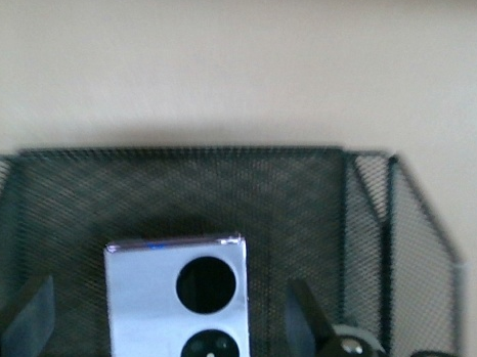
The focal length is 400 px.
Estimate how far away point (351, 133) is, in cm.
31.1
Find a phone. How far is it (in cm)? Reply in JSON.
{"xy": [177, 289], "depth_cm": 21.1}
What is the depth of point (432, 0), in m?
0.316
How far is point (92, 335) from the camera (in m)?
0.291
